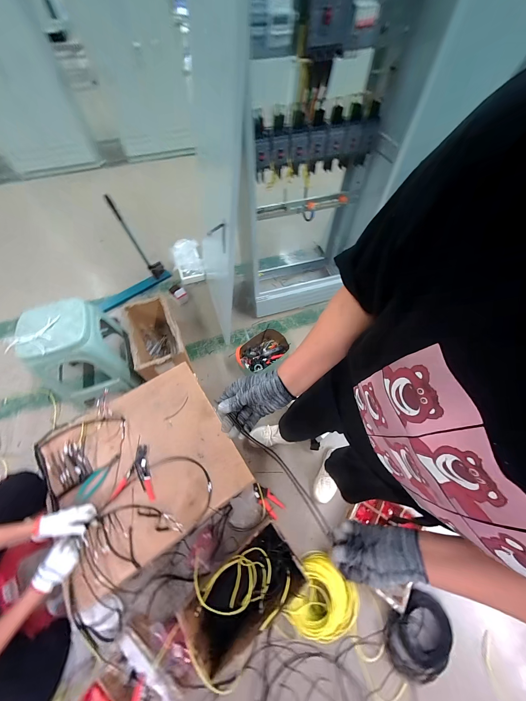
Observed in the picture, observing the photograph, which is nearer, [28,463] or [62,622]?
[62,622]

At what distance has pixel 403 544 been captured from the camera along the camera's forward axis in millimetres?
358

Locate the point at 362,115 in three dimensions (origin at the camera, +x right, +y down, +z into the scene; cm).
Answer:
(43.1, -101.8, 104.5)

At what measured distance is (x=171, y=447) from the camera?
96.5cm

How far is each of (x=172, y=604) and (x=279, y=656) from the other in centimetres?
43.4

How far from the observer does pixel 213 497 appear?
858 millimetres

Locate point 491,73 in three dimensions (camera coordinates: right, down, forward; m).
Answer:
(0.831, -1.011, 0.877)

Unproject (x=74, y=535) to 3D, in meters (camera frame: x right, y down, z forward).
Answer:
(-0.620, 0.609, 0.800)

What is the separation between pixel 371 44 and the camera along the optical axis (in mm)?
918

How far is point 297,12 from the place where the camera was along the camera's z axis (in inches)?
31.32

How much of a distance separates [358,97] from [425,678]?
2273 mm

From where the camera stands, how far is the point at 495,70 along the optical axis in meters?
0.873

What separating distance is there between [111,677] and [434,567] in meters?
1.204

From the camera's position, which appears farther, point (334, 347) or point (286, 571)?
point (286, 571)

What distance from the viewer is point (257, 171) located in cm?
107.3

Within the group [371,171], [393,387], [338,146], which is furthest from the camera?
[371,171]

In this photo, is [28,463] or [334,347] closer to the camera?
[334,347]

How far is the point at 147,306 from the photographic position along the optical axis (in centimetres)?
143.6

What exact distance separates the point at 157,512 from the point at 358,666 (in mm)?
898

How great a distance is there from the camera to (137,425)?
99.9cm

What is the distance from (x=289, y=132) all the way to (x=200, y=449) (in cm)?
134.0

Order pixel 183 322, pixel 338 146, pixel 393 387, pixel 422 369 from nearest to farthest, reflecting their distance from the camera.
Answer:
pixel 422 369 → pixel 393 387 → pixel 338 146 → pixel 183 322

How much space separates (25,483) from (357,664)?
132.1 centimetres
